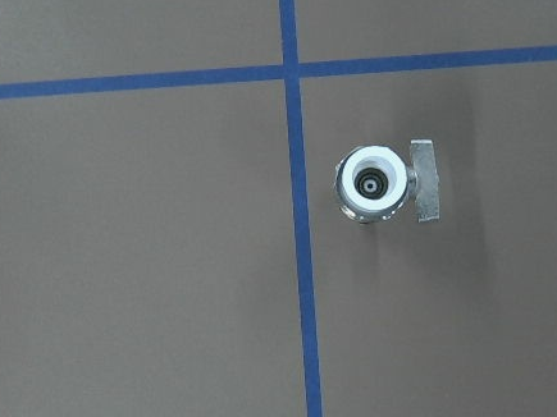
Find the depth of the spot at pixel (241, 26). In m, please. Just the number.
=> 0.412
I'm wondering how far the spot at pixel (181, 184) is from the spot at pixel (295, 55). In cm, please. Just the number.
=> 11.6
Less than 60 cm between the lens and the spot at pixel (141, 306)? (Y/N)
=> Y
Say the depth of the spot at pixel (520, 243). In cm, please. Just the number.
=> 38.5
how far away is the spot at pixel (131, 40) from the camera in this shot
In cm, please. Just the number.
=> 41.8
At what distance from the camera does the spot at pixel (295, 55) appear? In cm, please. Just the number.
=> 40.7
